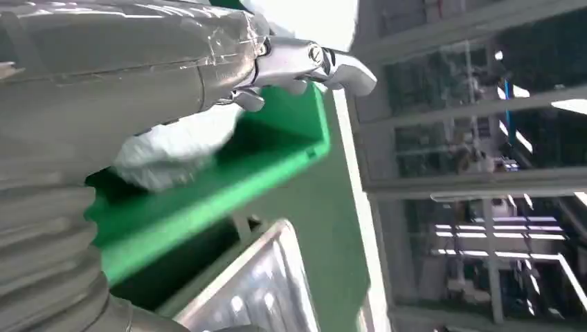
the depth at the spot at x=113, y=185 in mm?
about 260 mm
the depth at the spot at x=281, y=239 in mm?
about 321 mm
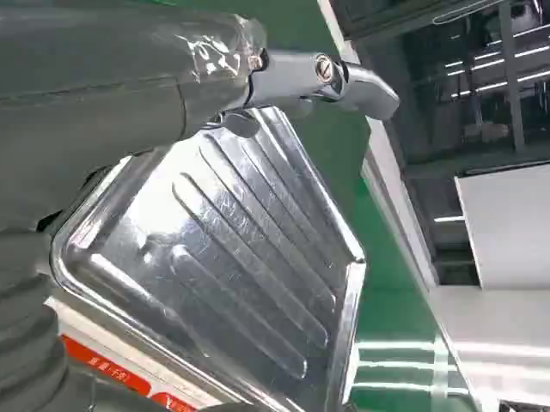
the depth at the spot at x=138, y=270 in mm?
about 224 mm
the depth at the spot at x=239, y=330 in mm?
about 286 mm
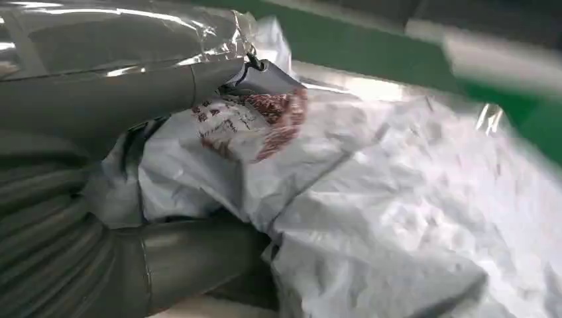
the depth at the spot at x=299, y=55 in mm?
about 470 mm
